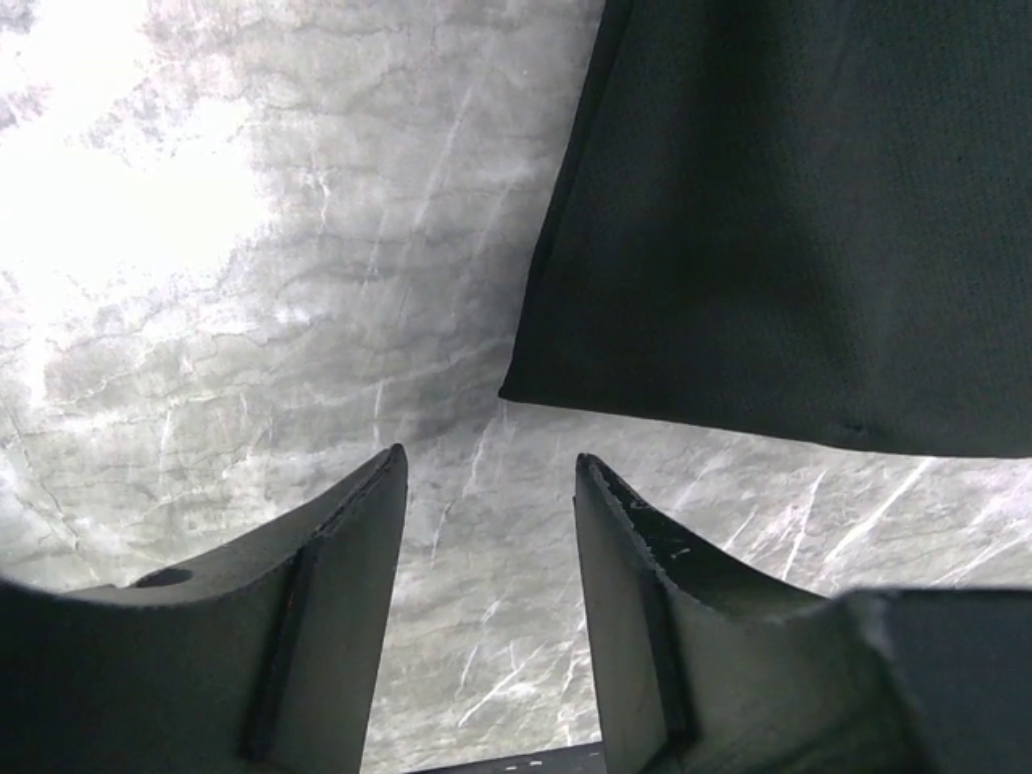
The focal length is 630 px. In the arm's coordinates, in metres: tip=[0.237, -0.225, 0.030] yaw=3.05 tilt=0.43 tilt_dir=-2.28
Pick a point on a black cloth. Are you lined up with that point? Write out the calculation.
Black cloth: pixel (782, 250)
Spot straight below the gripper: (471, 418)
Error right in the picture ≈ 0.077 m
Error up in the picture ≈ 0.042 m
Picture right, in the arm's axes = (cos(yaw), sin(yaw)) = (cos(3.05), sin(3.05)) = (-0.996, 0.091)
Picture up, in the arm's axes = (-sin(yaw), cos(yaw)) = (-0.091, -0.996)
Move = error right × picture right + error up × picture up = 0.077 × (-0.996, 0.091) + 0.042 × (-0.091, -0.996) = (-0.081, -0.035) m
Target = tip + move = (0.237, -0.225) + (-0.081, -0.035) = (0.156, -0.260) m
Distance to move = √((-0.081)² + (-0.035)²) = 0.088 m
Lined up (within 0.02 m)? 0.088 ≥ 0.02, so no
